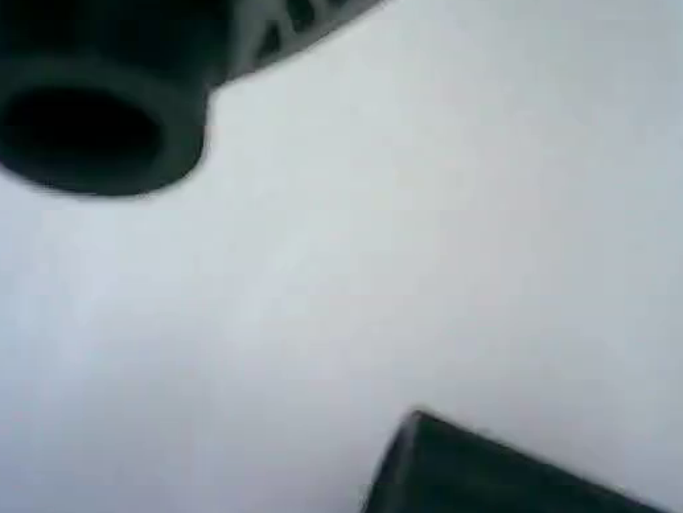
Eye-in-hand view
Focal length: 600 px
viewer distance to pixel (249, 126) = 17.7 cm
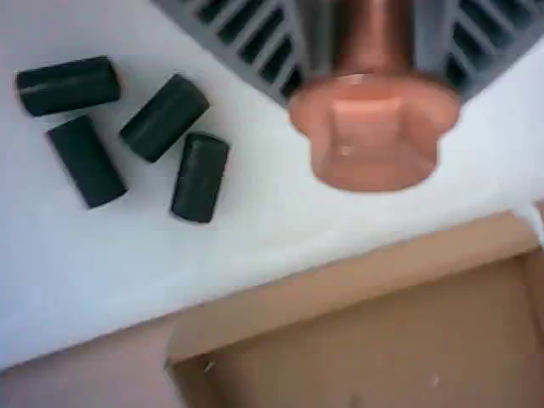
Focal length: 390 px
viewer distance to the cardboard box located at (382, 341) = 29.8 cm
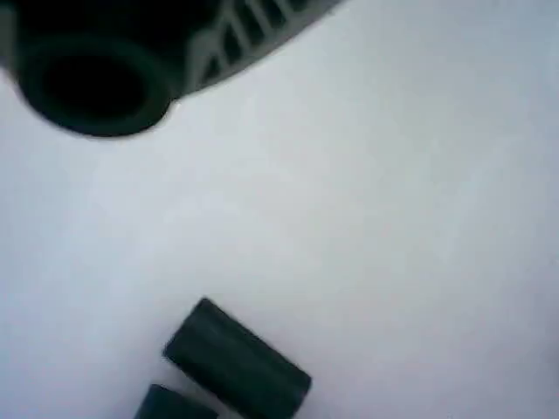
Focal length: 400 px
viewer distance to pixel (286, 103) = 24.5 cm
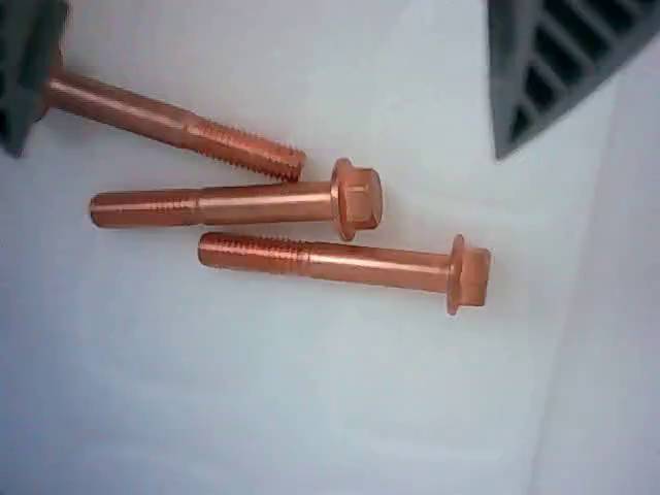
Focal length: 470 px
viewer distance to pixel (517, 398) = 23.5 cm
